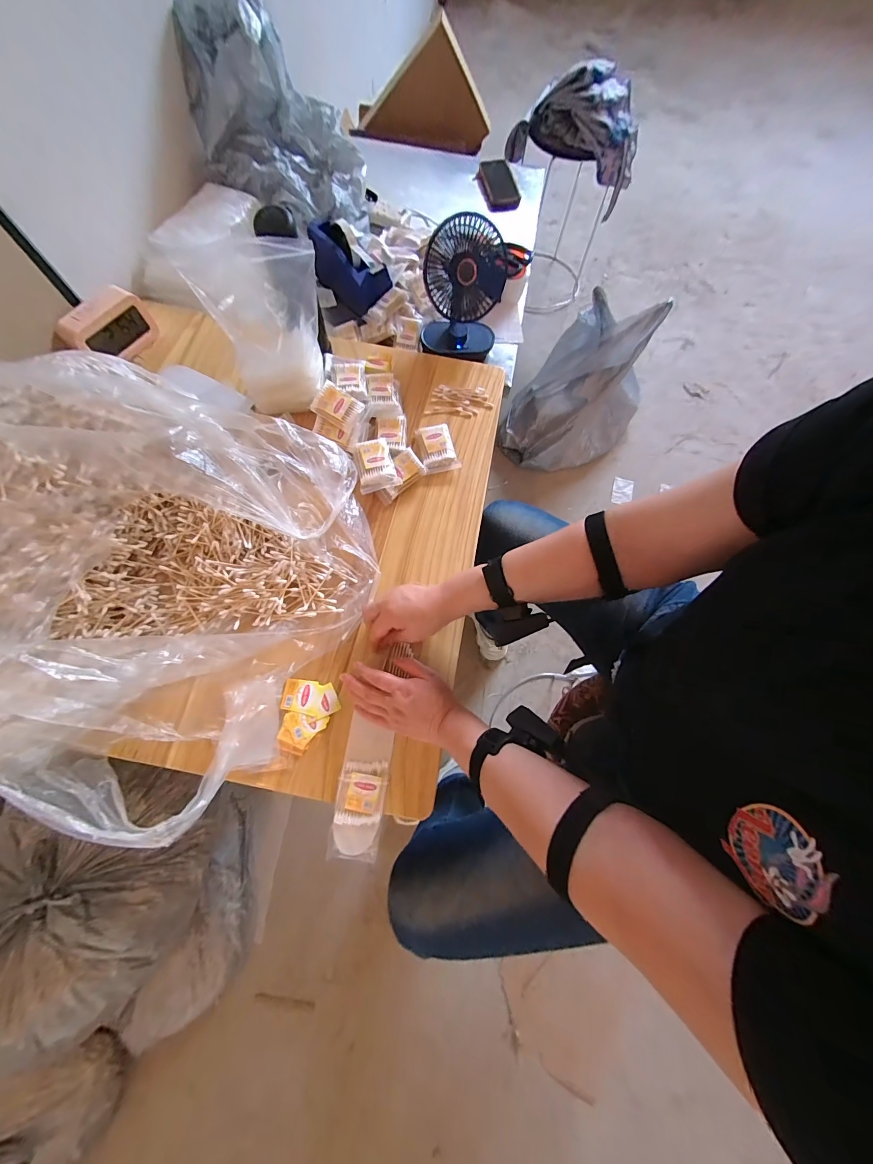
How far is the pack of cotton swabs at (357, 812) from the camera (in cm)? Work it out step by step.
Opposite edges: (369, 764), (354, 860)
True size ≈ 12.4 cm
Size in pixels = √((369 - 354)² + (860 - 764)²) = 97 px
Focal length ≈ 370 px
Distance from the camera = focal length × true size / size in pixels = 370 × 12.4 / 97 = 47.3 cm
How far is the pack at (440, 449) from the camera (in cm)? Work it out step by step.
Opposite edges: (427, 426), (442, 472)
True size ≈ 8.5 cm
Size in pixels = √((442 - 427)² + (472 - 426)²) = 48 px
Distance from the camera = focal length × true size / size in pixels = 370 × 8.5 / 48 = 65.5 cm
